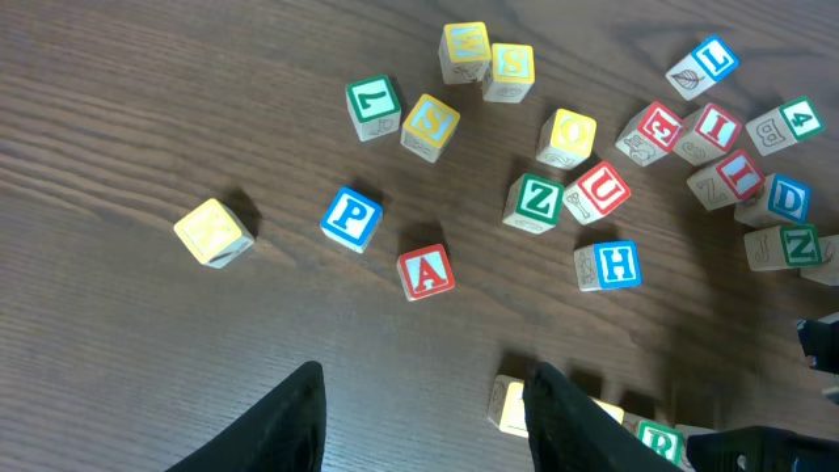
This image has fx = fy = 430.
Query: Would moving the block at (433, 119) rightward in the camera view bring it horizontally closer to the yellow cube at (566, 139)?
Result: yes
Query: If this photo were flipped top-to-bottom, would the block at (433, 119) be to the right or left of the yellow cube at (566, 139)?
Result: left
